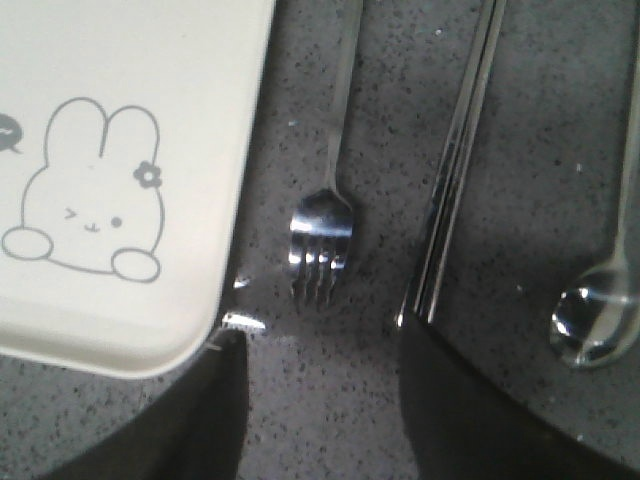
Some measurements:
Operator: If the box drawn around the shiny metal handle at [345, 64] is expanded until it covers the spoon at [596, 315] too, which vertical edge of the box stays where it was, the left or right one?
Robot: Left.
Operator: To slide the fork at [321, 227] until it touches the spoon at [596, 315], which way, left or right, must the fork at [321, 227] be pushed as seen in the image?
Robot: Right.
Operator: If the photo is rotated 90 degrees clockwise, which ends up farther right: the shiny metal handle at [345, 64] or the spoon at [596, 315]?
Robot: The shiny metal handle.
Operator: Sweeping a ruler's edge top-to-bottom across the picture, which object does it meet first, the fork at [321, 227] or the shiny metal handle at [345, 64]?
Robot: The shiny metal handle.
